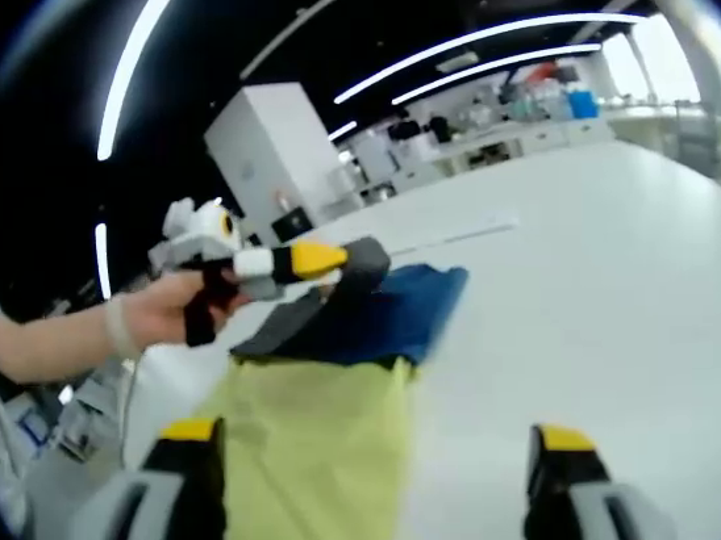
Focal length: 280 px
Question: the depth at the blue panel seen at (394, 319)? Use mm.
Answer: 283 mm

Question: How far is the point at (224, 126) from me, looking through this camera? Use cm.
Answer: 269.1 cm

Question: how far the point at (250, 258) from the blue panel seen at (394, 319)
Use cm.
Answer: 15.6 cm

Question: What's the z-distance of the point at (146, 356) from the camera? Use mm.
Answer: 956 mm

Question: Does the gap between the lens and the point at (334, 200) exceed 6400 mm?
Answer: No

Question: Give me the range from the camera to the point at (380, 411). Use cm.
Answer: 17.8 cm

